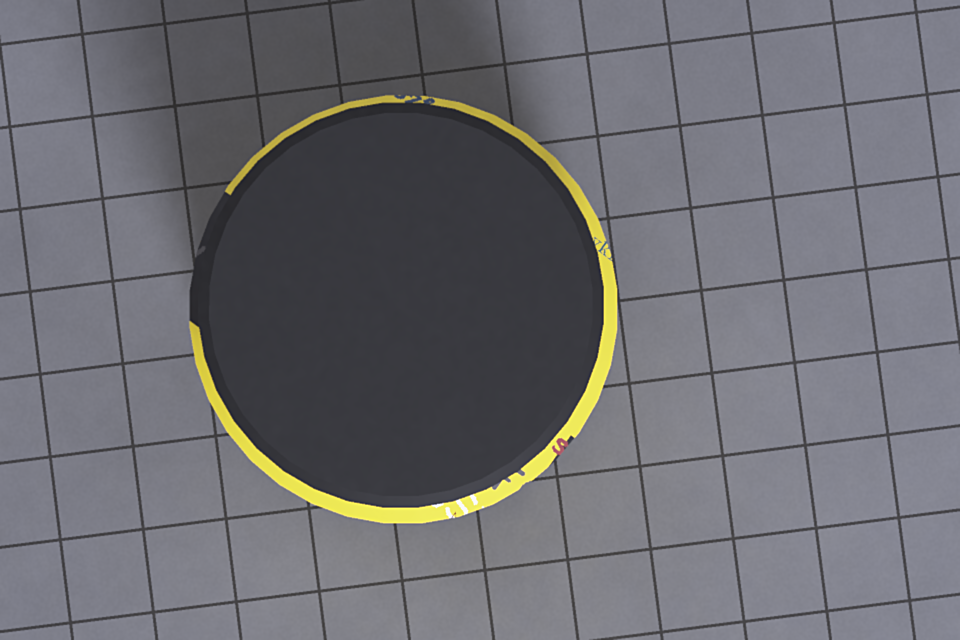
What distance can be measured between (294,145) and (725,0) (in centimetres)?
15.0

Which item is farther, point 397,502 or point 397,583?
point 397,583

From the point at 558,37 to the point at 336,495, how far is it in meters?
0.154

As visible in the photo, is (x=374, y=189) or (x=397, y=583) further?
(x=397, y=583)

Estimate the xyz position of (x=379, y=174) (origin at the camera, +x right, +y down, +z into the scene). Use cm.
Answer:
(-1.7, -2.4, 56.2)

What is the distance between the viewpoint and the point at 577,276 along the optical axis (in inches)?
22.09

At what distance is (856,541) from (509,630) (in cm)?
7.2

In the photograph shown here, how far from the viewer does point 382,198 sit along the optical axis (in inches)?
22.10

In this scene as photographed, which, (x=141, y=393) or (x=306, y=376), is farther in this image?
(x=141, y=393)

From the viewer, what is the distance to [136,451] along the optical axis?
0.680 meters

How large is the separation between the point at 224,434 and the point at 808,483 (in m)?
0.117

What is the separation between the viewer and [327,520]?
0.680 m

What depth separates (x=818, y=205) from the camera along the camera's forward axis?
682 millimetres

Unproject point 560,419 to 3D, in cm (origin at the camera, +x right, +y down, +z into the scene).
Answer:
(1.3, 1.6, 56.1)

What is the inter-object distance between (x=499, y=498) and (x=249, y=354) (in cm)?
5.2

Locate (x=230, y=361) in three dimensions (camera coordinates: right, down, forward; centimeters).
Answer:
(-4.1, 0.7, 56.0)

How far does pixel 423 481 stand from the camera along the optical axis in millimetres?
560

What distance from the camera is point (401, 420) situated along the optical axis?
0.560 metres

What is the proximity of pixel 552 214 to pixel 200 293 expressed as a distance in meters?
0.060

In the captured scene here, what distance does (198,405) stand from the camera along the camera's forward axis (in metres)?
0.681

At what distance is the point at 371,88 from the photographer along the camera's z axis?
68.3cm
